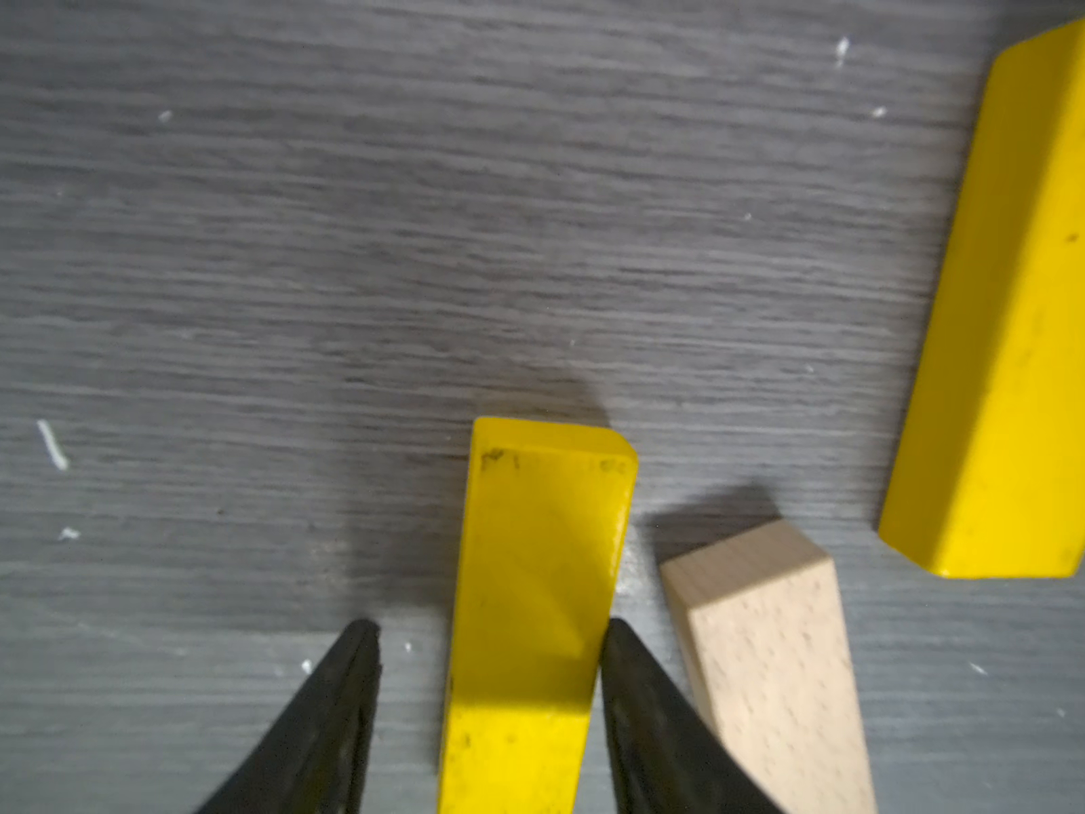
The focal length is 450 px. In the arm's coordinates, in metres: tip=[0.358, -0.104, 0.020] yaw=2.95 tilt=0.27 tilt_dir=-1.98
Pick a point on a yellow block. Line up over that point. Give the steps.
Yellow block: pixel (534, 600)
Spot straight below the gripper: (478, 648)
Gap right in the image ≈ 0.008 m
Gap up in the image ≈ 0.020 m
Image right, in the arm's axes = (cos(yaw), sin(yaw)) = (cos(2.95), sin(2.95)) = (-0.982, 0.190)
Image up, in the arm's axes = (-sin(yaw), cos(yaw)) = (-0.190, -0.982)
Move = gap right × image right + gap up × image up = 0.008 × (-0.982, 0.190) + 0.020 × (-0.190, -0.982) = (-0.012, -0.018) m
Target = tip + move = (0.358, -0.104) + (-0.012, -0.018) = (0.346, -0.122) m
Length of the move = √((-0.012)² + (-0.018)²) = 0.022 m
Lined up already (within 0.02 m)? 0.022 ≥ 0.02, so no
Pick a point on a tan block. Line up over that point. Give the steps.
Tan block: pixel (767, 669)
Spot straight below the gripper: (478, 648)
Gap right in the image ≈ 0.053 m
Gap up in the image ≈ 0.003 m
Image right, in the arm's axes = (cos(yaw), sin(yaw)) = (cos(2.95), sin(2.95)) = (-0.982, 0.190)
Image up, in the arm's axes = (-sin(yaw), cos(yaw)) = (-0.190, -0.982)
Move = gap right × image right + gap up × image up = 0.053 × (-0.982, 0.190) + 0.003 × (-0.190, -0.982) = (-0.053, 0.007) m
Target = tip + move = (0.358, -0.104) + (-0.053, 0.007) = (0.305, -0.097) m
Length of the move = √((-0.053)² + 0.007²) = 0.053 m
Lined up already (within 0.02 m)? 0.053 ≥ 0.02, so no
